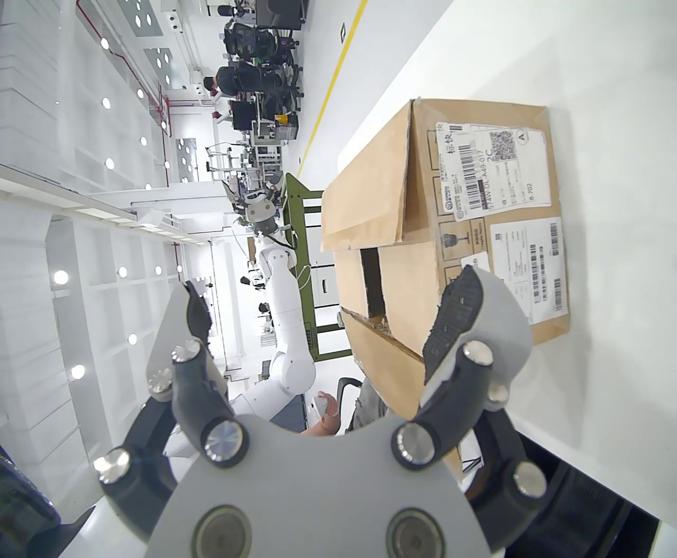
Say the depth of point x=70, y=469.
Approx. 3617 mm
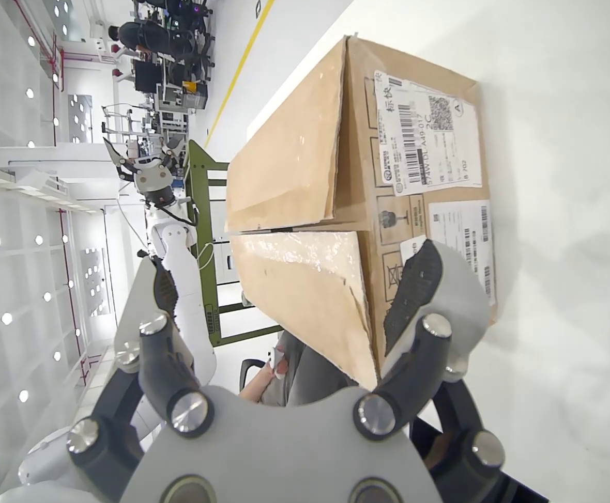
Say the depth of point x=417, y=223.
Approx. 183 mm
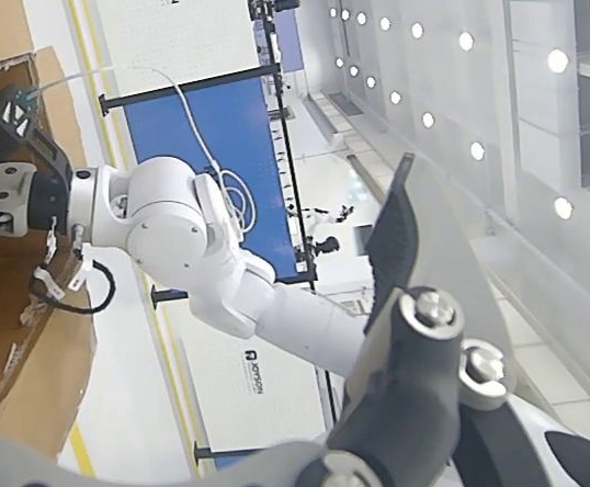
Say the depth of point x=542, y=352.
Approx. 6447 mm
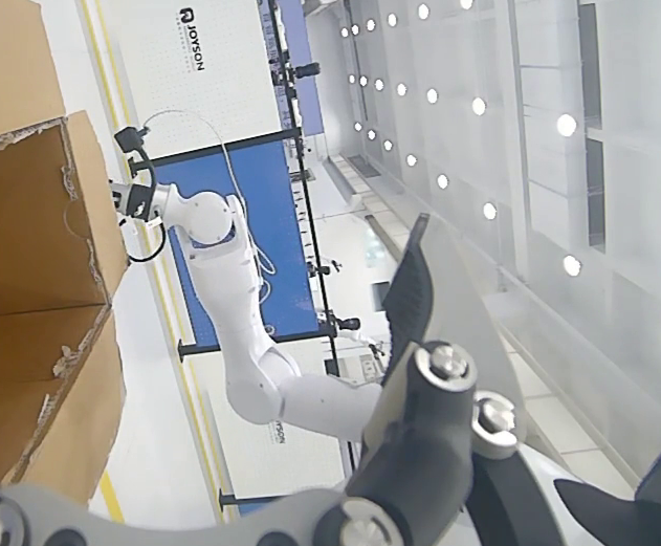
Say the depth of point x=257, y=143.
Approx. 3158 mm
